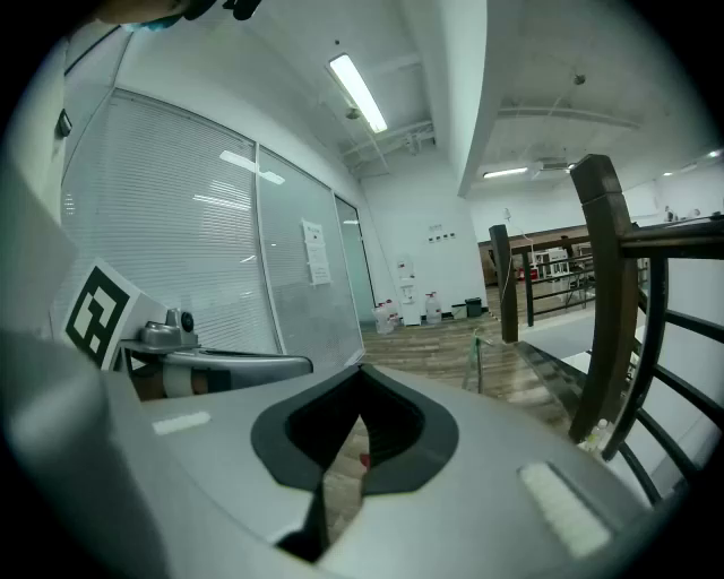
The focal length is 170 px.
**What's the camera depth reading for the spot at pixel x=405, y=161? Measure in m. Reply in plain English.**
2.94 metres.

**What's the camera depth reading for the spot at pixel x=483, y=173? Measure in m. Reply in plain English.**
3.52 metres.

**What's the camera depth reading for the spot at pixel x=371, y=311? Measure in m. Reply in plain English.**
3.18 metres.

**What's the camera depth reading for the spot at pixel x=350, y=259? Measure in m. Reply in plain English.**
2.84 metres.

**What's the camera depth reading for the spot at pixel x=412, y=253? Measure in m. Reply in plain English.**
3.08 metres.

